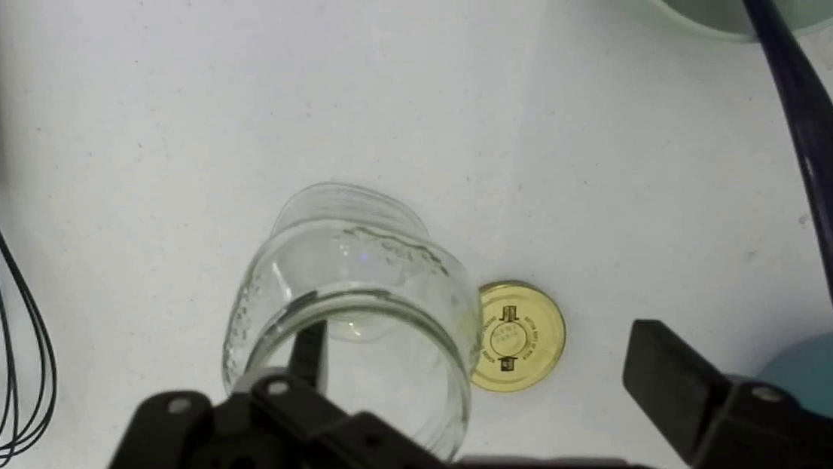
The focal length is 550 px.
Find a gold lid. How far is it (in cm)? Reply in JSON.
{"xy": [524, 326], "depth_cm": 31.1}
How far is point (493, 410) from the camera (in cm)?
33.5
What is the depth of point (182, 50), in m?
0.274
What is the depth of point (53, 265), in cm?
29.8
